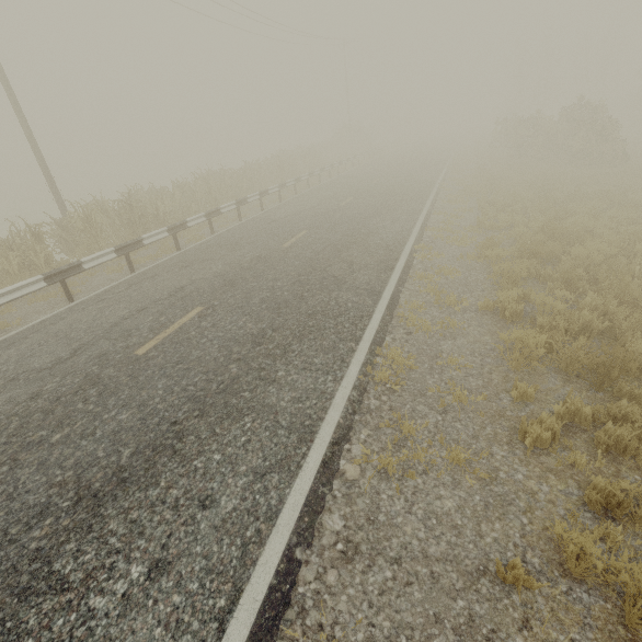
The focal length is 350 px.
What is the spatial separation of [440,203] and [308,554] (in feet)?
49.6

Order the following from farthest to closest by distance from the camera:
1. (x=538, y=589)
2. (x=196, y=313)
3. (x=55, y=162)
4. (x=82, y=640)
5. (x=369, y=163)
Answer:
(x=55, y=162)
(x=369, y=163)
(x=196, y=313)
(x=538, y=589)
(x=82, y=640)

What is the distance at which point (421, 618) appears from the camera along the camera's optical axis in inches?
111

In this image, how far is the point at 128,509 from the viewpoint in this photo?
11.6ft

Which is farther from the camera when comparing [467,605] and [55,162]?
[55,162]

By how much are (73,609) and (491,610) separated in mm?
3313

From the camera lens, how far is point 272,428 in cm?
439

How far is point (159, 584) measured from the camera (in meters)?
2.98

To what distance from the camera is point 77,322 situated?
24.2 feet

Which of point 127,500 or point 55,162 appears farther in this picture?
point 55,162

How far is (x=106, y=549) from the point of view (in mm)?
3232

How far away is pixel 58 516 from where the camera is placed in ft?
11.5

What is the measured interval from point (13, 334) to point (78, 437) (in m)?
4.57

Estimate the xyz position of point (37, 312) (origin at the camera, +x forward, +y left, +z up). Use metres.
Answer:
(8.57, 6.94, 0.22)

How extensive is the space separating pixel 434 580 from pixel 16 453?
4833mm

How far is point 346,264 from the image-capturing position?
357 inches

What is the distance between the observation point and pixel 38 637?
2706 millimetres

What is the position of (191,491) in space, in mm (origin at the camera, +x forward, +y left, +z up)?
(3696, 1353, -1769)

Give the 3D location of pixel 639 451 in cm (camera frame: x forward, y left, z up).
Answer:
(388, -348, -142)

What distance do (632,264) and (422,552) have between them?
8094 millimetres

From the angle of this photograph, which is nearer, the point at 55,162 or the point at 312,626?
the point at 312,626

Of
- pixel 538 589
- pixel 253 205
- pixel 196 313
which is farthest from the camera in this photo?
pixel 253 205
